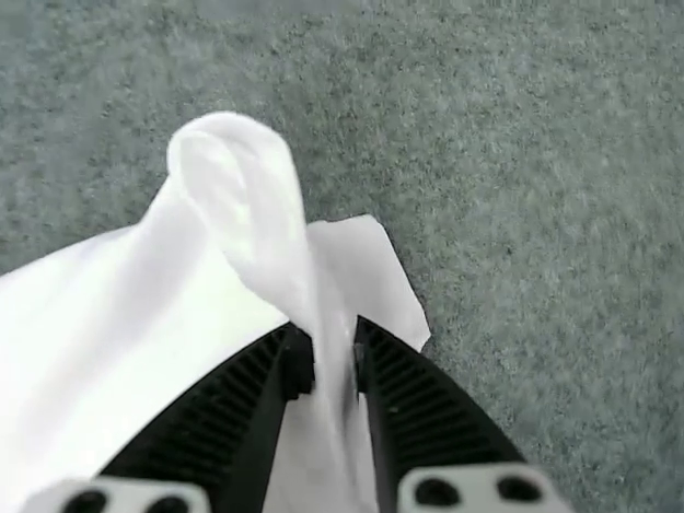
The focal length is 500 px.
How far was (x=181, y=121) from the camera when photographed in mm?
192

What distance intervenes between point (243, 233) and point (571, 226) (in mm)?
152

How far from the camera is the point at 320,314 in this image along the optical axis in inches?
5.65

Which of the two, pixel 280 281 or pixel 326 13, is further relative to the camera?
pixel 326 13

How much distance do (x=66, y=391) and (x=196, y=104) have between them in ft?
0.37

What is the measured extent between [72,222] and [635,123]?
253mm

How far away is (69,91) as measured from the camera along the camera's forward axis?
18.5cm

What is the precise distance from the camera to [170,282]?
15.7 centimetres

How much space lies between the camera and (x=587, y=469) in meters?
0.20

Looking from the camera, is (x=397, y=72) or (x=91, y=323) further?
(x=397, y=72)

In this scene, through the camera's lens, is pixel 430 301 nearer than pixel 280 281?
No

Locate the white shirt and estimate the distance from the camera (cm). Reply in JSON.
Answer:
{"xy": [124, 325], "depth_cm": 15.2}

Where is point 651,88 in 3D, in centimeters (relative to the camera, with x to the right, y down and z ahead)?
(15.3, -8.3, 25.0)

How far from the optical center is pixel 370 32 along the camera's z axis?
22.0 centimetres

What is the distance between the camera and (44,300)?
0.15 meters

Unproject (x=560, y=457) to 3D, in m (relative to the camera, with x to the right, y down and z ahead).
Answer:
(0.084, 0.077, 0.194)

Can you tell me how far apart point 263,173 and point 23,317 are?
87 millimetres

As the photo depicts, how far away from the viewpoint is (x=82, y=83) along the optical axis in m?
0.19
